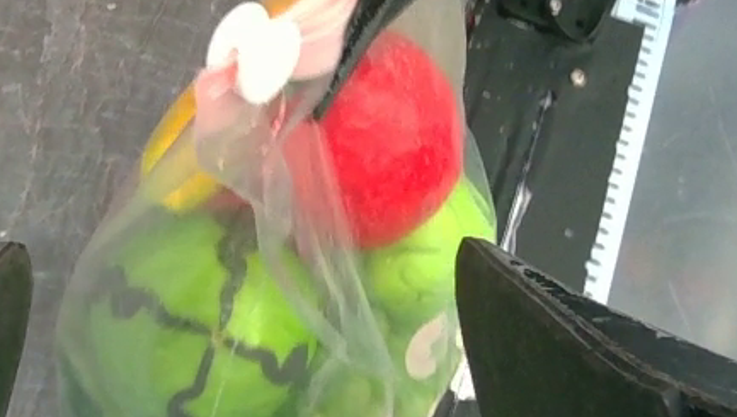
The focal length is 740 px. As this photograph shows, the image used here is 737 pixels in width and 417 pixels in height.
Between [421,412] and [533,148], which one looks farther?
[533,148]

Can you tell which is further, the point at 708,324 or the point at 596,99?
the point at 596,99

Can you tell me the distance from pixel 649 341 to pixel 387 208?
0.141 meters

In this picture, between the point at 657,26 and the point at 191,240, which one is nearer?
the point at 191,240

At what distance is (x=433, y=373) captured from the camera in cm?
28.4

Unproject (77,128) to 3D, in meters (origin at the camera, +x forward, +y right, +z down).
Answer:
(0.438, -0.183, -0.050)

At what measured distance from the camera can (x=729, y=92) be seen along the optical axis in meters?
0.537

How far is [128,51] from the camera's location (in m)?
0.462

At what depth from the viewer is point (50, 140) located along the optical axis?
0.432 m

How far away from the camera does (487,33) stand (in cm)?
51.7

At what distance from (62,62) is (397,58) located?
300mm

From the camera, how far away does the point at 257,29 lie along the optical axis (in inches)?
4.83

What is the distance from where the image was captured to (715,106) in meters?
0.531

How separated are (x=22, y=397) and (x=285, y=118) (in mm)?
320

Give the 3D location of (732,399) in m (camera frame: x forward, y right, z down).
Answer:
(0.081, 0.036, 0.019)

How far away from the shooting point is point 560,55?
20.53 inches

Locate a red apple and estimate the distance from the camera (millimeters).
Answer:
[394,135], 228 millimeters

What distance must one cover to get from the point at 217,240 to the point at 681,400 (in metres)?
0.157
